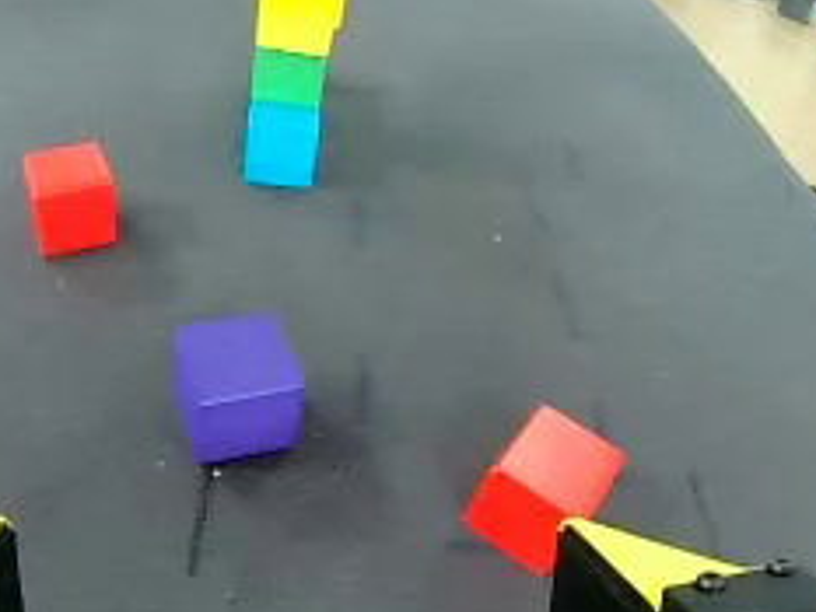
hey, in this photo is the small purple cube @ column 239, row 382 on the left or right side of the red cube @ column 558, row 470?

left

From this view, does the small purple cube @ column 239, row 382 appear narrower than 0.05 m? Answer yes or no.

yes

